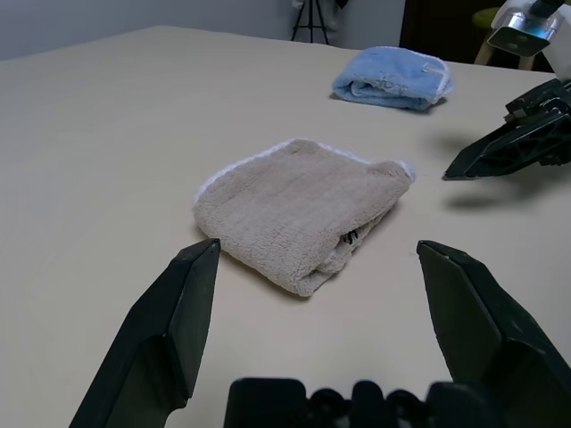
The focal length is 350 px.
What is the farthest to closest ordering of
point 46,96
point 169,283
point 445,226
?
point 46,96 → point 445,226 → point 169,283

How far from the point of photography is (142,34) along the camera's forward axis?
1.03 metres

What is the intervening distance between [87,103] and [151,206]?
1.169ft

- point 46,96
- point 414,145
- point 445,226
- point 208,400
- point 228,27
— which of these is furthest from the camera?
point 228,27

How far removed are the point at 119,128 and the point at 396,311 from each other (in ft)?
1.45

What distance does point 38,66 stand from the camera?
79.0cm

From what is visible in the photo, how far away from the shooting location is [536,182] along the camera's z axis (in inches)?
13.86

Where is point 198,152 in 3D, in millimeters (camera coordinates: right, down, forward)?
(-105, -81, 427)

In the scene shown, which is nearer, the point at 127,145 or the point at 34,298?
the point at 34,298

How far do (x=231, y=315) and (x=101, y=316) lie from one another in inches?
3.58

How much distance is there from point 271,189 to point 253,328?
11.1cm

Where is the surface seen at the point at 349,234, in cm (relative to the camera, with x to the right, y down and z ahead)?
(5.0, 1.2, 27.3)

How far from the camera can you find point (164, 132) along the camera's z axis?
0.47 metres

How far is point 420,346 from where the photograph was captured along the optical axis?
0.712 feet

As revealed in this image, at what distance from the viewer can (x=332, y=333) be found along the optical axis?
227 millimetres

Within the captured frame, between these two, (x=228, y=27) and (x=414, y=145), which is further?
(x=228, y=27)

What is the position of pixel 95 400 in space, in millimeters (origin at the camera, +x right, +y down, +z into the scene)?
(-33, 31, 61)

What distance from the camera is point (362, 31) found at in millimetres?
2125

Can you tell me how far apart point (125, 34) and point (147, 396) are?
1.22 metres

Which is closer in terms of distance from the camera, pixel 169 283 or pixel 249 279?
pixel 169 283

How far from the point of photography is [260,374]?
207 mm

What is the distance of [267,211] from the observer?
271 millimetres

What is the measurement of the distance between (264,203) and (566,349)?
217 mm
